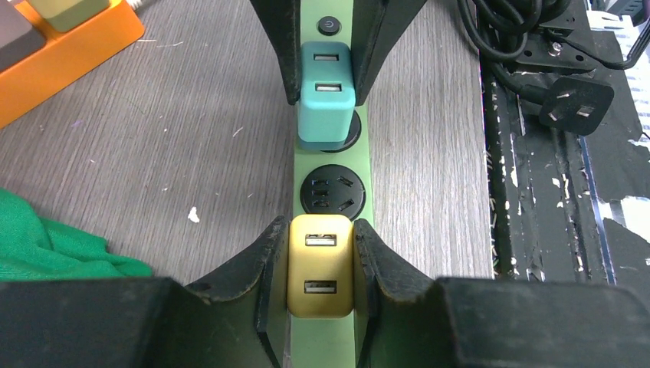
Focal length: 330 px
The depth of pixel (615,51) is 0.261 metres.
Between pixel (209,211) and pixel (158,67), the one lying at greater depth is pixel (158,67).
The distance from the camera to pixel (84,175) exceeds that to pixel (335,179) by 0.029 metres.
